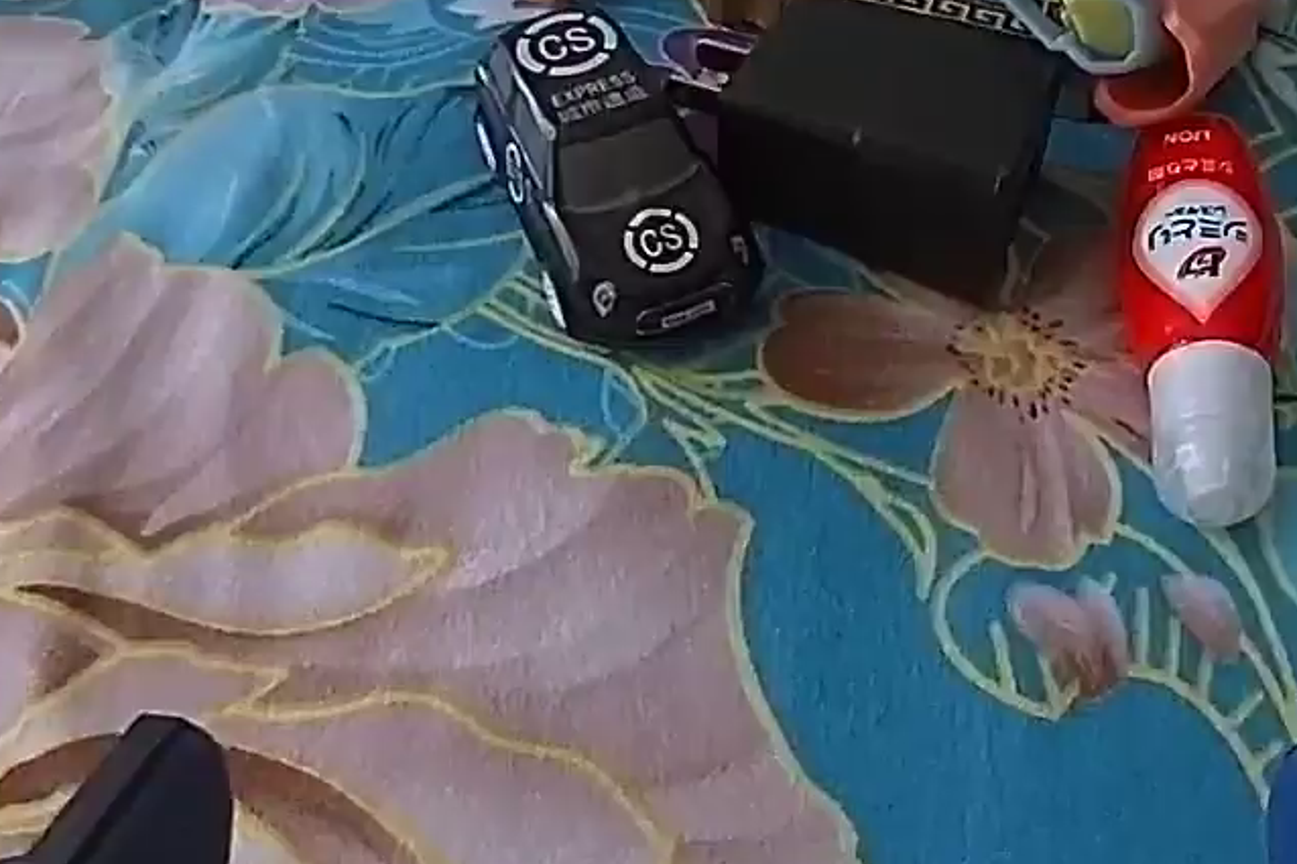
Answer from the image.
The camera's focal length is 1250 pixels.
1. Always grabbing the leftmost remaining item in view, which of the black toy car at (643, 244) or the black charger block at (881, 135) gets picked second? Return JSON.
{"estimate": "the black charger block"}
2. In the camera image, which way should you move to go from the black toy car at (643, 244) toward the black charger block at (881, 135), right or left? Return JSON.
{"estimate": "right"}
